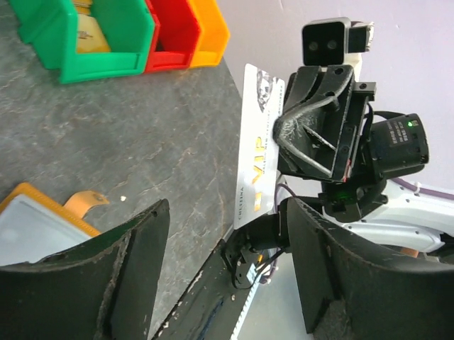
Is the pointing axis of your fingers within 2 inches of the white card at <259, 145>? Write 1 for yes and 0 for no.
1
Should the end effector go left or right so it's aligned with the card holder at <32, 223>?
left
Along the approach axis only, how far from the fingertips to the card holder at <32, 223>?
3.7 centimeters
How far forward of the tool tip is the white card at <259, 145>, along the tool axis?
3.3 centimeters
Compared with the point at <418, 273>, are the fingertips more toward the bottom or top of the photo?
top
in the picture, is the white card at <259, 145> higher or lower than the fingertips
higher
